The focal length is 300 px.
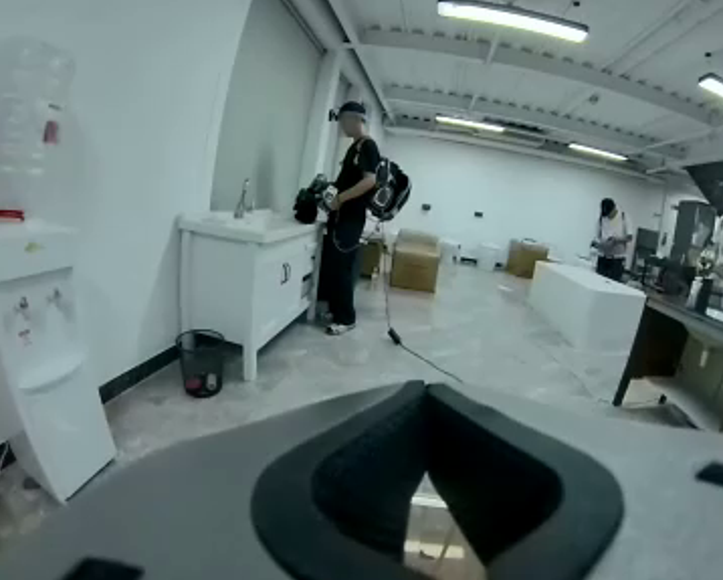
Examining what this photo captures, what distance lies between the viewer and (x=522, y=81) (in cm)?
301.3

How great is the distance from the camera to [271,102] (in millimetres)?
2191

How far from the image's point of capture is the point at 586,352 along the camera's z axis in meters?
2.28

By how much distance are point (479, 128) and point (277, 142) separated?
339.1 centimetres

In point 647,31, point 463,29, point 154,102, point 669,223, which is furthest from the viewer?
point 669,223

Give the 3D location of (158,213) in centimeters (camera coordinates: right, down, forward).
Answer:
(-99.5, -33.3, 136.9)

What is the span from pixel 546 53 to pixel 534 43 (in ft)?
0.76

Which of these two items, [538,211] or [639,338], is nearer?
[639,338]

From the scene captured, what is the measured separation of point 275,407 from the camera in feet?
4.92

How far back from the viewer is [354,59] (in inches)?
123.96

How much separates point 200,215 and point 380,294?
218.4cm

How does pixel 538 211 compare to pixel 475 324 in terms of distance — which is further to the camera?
pixel 538 211

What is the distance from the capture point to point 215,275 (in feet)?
5.08

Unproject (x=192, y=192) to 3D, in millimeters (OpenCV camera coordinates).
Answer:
(-930, -490, 1554)

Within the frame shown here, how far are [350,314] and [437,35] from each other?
2.98 metres

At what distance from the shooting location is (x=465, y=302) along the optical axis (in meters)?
3.48

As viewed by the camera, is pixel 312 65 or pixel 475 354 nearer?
pixel 475 354

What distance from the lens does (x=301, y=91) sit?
8.464 ft

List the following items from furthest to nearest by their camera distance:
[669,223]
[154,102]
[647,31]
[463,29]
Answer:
[669,223], [463,29], [647,31], [154,102]

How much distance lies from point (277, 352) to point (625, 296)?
2.89 meters

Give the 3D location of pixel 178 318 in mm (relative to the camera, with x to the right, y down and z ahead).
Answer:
(-1029, 181, 1679)

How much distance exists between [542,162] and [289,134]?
402.2 cm

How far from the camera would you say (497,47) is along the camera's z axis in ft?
7.73
